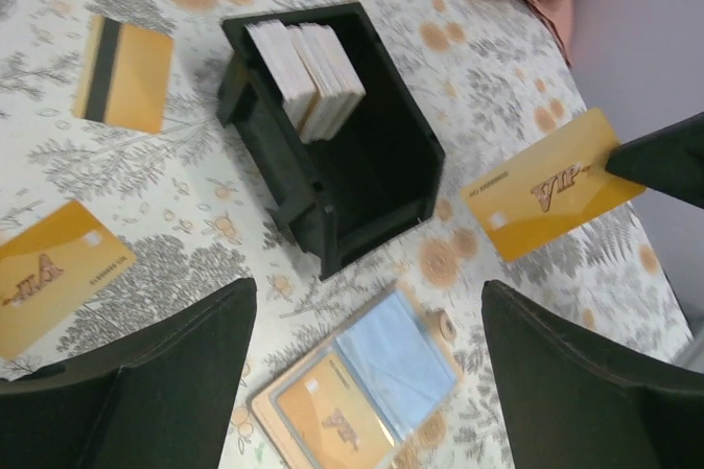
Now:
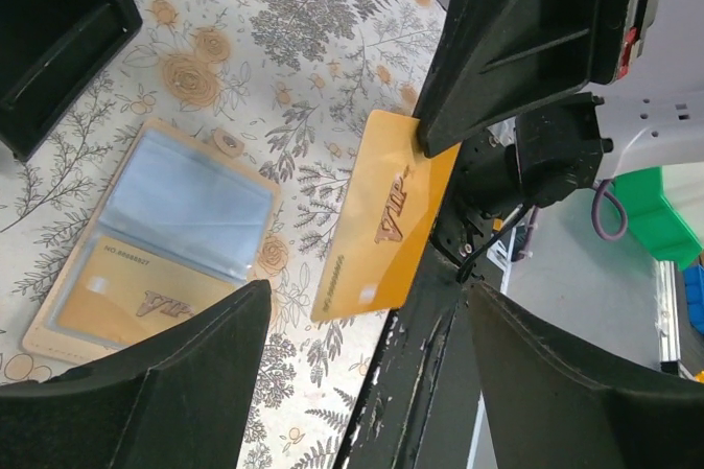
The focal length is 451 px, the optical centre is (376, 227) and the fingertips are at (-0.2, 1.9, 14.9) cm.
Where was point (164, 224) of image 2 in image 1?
[372, 363]
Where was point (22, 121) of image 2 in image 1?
[336, 256]
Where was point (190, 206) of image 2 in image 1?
[397, 359]
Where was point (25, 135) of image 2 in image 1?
[334, 265]
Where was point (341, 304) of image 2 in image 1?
out of view
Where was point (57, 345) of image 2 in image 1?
[268, 415]
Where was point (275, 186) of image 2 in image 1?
[460, 373]
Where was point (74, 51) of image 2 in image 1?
[383, 224]
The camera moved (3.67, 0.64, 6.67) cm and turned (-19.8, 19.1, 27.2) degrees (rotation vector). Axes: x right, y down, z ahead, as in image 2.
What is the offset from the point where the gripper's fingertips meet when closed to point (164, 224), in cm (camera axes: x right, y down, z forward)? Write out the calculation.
In image 1: (372, 363)
Lens distortion: small
Without the rotation = (372, 363) rotated by (19.8, -19.1, -27.2) degrees = (251, 232)
Shift in x = 251 - 164 = 87 px
Pixels from centre = 251 - 376 = -125 px
Depth = (focal length × move right - pixels from centre × move ahead) / shift = (451 × 3.67 - (-125) × 6.67) / 87 = (1655.17 - (-833.75)) / 87 = 2488.92 / 87 = 28.6 cm
Right of the camera ≈ -13.6 cm
Down from the camera ≈ -0.3 cm
From the fingertips = (right, down, depth) - fingertips = (-13.6, -0.3, 28.6) - (-0.2, 1.9, 14.9) = (-13.4, -2.2, 13.7) cm
Between the fingers? no
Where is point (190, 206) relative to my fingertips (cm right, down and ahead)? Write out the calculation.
In image 1: (397, 359)
Lens distortion: small
Without the rotation = (397, 359) rotated by (19.8, -19.1, -27.2) degrees = (271, 217)
Shift in x = 271 - 190 = 81 px
Pixels from centre = 271 - 376 = -105 px
Depth = (focal length × move right - pixels from centre × move ahead) / shift = (451 × 3.67 - (-105) × 6.67) / 81 = (1655.17 - (-700.35)) / 81 = 2355.52 / 81 = 29.1 cm
Right of the camera = (x - centre x) × depth / focal length = (190 - 376) × 29.1 / 451 = -12.0 cm
Down from the camera = (y - centre y) × depth / focal length = (206 - 227) × 29.1 / 451 = -1.4 cm
From the fingertips = (right, down, depth) - fingertips = (-12.0, -1.4, 29.1) - (-0.2, 1.9, 14.9) = (-11.8, -3.3, 14.2) cm
Between the fingers? no
